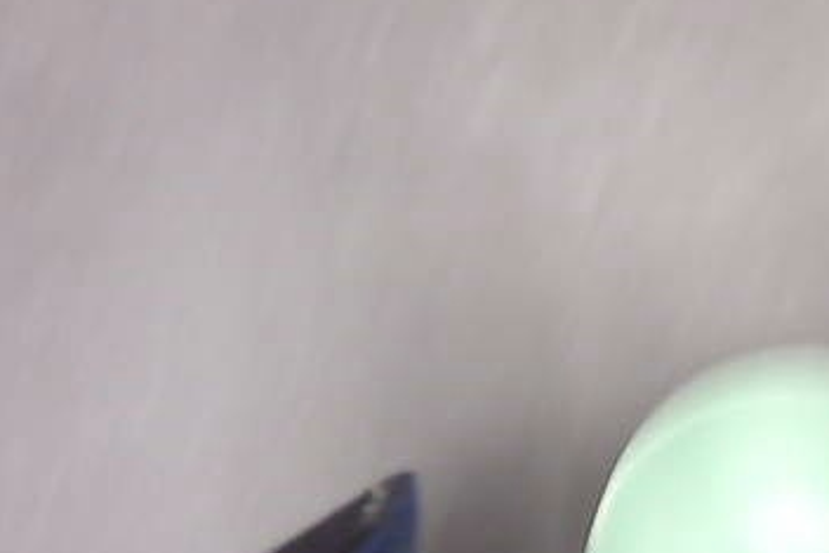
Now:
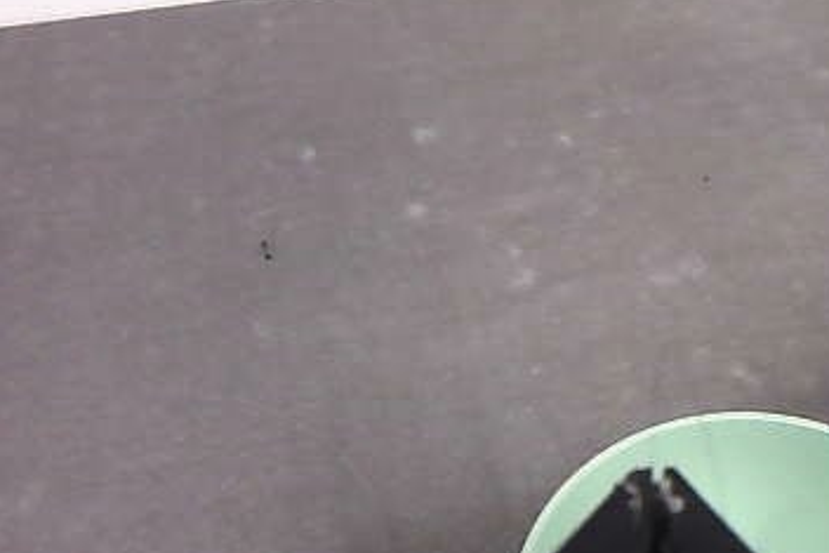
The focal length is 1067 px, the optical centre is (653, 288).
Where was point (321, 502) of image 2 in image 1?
[412, 403]
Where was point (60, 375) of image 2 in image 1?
[162, 269]
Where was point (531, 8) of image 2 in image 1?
out of view
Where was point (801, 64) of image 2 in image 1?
out of view
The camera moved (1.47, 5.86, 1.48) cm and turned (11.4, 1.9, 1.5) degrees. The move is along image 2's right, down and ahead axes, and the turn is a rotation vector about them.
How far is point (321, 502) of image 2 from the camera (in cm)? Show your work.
Same point in image 1: (412, 403)
Lens distortion: small
Corrected for the turn = (412, 403) rotated by (-11.4, -1.9, -1.5) degrees = (369, 635)
Disparity in y = 635 - 502 = 133 px
Pixels from centre = 635 - 288 = 347 px
Depth = (focal length × move down - pixels from centre × move ahead) / disparity = (1067 × 5.86 - 347 × 1.48) / 133 = (6252.62 - 513.56) / 133 = 5739.06 / 133 = 43.2 cm
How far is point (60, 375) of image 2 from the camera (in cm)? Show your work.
Same point in image 1: (162, 269)
Lens distortion: small
Corrected for the turn = (162, 269) rotated by (-11.4, -1.9, -1.5) degrees = (112, 499)
Disparity in y = 499 - 375 = 124 px
Pixels from centre = 499 - 288 = 211 px
Depth = (focal length × move down - pixels from centre × move ahead) / disparity = (1067 × 5.86 - 211 × 1.48) / 124 = (6252.62 - 312.28) / 124 = 5940.34 / 124 = 47.9 cm
